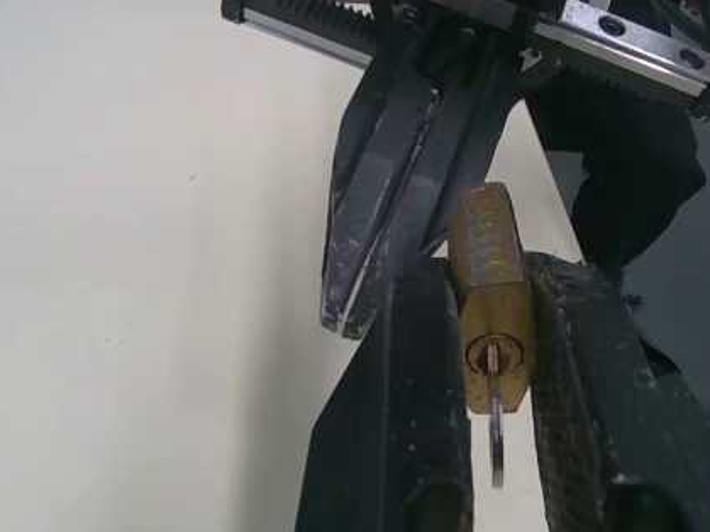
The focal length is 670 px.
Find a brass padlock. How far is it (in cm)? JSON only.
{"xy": [492, 309], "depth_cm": 8.9}
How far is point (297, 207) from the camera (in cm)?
33.5
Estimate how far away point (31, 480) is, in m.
0.218
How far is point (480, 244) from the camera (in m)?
0.096
